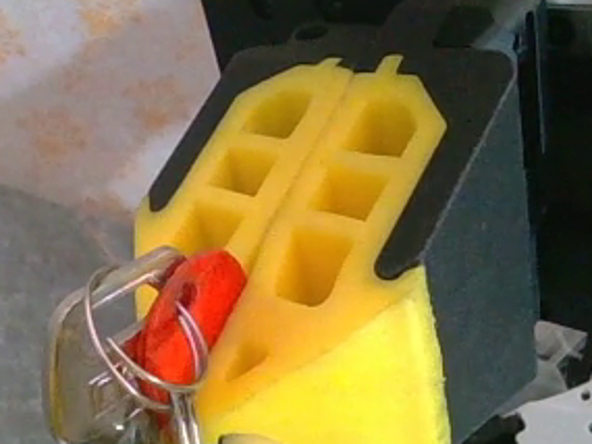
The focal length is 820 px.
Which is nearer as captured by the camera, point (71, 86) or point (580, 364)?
point (71, 86)

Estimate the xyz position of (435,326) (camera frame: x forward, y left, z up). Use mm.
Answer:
(112, -18, -14)

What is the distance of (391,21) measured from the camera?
137mm

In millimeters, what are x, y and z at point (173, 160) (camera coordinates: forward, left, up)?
(137, 21, 10)

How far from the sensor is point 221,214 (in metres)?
0.127

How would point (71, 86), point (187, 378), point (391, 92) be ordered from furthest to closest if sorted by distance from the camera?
point (71, 86) → point (391, 92) → point (187, 378)

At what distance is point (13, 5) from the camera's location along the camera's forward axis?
0.591 metres

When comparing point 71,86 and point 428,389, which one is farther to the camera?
point 71,86

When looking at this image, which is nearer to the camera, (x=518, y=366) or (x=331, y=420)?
(x=331, y=420)

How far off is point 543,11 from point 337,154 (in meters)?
0.044

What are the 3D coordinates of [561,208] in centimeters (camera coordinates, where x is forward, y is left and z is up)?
(15.6, -4.8, 0.3)

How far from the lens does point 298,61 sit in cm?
14.1

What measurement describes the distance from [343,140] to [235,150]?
0.018 m

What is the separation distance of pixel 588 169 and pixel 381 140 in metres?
0.043

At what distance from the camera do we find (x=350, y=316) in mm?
107

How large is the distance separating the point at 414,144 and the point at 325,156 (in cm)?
1.3

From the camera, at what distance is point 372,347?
107 mm

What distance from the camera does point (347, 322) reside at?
4.20 inches

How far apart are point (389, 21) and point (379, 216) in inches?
1.58

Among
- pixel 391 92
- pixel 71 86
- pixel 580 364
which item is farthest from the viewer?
pixel 580 364

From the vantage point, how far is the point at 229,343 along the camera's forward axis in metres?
0.111

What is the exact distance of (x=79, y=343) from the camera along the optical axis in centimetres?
9.8

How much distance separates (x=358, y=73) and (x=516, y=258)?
3.8 centimetres
